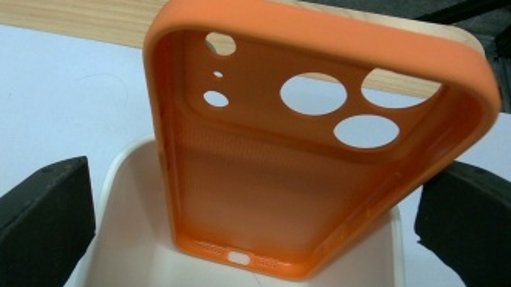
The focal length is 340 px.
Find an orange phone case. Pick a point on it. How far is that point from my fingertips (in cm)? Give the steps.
Where the fingertips would meet: at (249, 165), depth ~ 11.2 cm
Orange phone case: at (277, 192), depth ~ 12.5 cm
Forward = object depth - fingertip depth = 12.5 - 11.2 = 1.3 cm
Right of the fingertips ~ 1.1 cm
Down from the fingertips ~ 1.1 cm
Total distance = sqrt(forward**2 + right**2 + down**2) = sqrt(1.3**2 + 1.1**2 + 1.1**2) = 2.0 cm
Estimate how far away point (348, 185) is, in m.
0.095
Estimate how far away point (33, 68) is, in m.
0.240
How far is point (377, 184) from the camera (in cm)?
9.5
